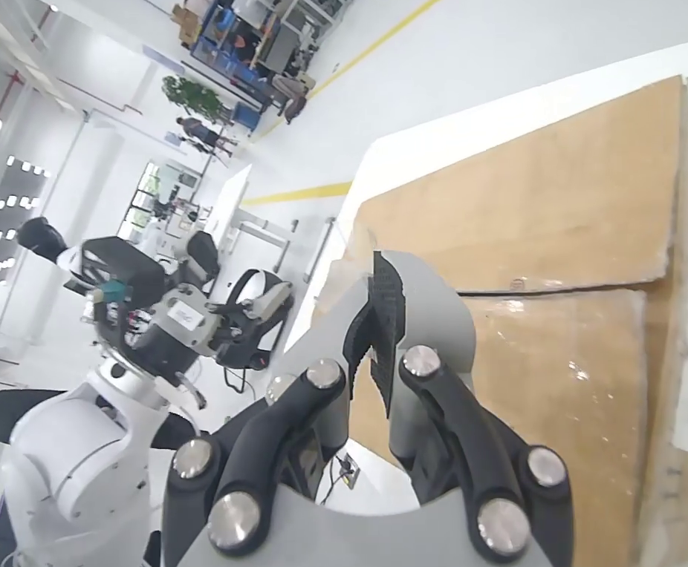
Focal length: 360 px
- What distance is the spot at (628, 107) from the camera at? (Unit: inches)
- ~6.8 in
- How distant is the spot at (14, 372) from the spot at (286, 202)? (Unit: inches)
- ~233.7 in
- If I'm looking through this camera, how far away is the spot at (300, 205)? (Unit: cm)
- ~294.3 cm
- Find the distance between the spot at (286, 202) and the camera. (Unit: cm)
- ~329.4 cm
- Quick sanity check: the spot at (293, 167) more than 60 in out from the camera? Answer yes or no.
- yes
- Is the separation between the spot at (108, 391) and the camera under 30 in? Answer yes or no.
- yes
